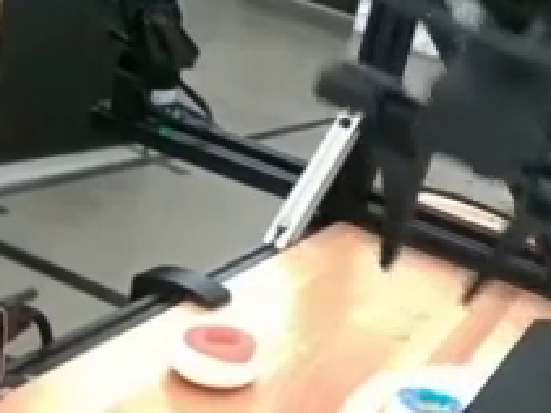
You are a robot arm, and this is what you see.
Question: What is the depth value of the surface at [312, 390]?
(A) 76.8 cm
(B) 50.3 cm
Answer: B

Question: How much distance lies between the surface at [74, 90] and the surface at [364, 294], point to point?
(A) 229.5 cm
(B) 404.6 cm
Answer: A

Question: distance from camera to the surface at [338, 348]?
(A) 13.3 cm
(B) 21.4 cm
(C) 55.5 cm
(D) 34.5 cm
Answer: C

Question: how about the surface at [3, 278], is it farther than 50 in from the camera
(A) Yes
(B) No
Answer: A

